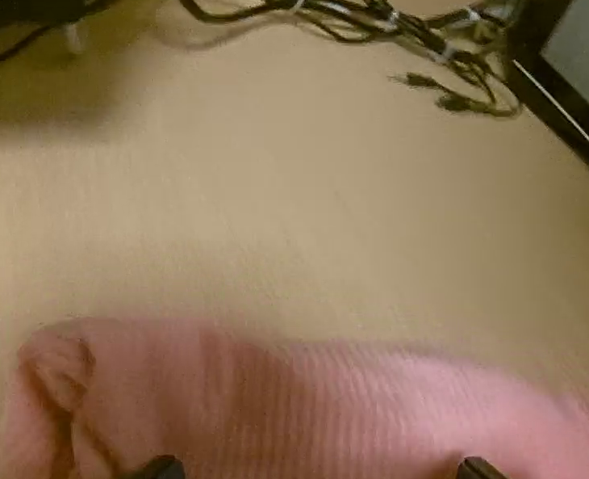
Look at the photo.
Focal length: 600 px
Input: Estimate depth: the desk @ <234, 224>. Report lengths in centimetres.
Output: 25.4 centimetres
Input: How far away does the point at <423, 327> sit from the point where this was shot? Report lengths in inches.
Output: 9.8 inches
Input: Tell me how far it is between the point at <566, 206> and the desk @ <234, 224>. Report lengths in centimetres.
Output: 22.9 centimetres
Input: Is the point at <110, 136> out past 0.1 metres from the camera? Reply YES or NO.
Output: YES
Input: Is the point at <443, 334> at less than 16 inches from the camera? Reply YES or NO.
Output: YES
